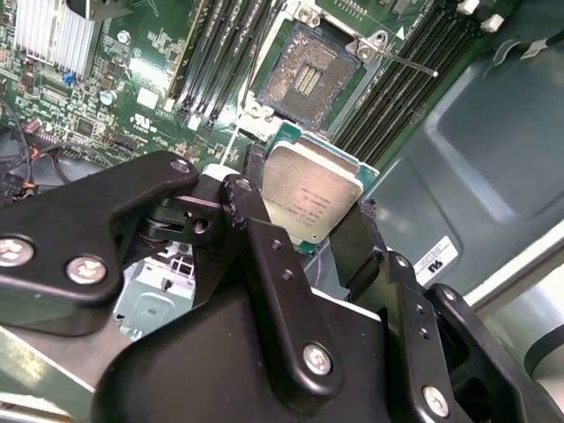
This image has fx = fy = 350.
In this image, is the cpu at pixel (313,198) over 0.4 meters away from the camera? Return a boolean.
false
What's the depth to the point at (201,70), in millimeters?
about 238 millimeters
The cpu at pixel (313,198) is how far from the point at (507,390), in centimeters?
about 9.0 centimeters
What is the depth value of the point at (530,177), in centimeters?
about 16.5 centimeters
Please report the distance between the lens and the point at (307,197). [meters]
about 0.148 meters
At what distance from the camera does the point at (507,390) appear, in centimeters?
about 8.6 centimeters
